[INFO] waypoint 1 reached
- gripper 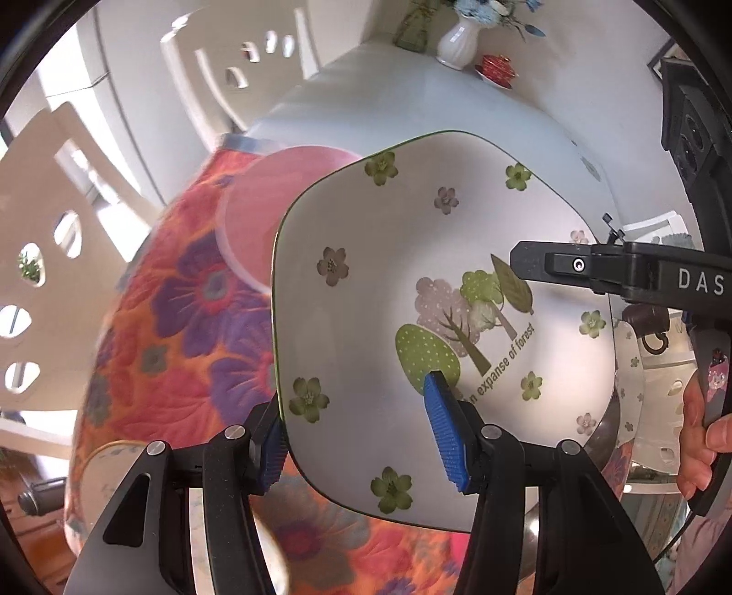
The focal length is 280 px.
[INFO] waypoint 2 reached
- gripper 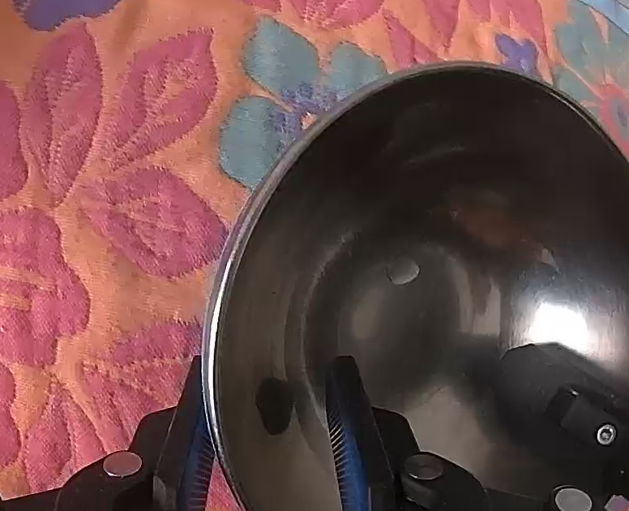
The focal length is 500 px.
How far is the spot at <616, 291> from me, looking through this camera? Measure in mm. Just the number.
122
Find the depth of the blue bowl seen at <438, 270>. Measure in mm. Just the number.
136
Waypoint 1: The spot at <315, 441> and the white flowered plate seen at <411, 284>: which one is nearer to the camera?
spot at <315, 441>
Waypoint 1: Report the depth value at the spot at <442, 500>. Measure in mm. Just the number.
103
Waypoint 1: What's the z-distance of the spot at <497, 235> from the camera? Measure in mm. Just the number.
139
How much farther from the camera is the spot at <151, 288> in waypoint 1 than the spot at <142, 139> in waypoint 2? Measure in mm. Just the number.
68
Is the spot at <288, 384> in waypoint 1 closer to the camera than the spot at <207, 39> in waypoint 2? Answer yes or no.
Yes.
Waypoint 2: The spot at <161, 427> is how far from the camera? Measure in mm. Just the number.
88
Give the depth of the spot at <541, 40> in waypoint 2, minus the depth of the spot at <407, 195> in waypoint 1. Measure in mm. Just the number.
56
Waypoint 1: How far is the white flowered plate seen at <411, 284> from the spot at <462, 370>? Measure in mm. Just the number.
49
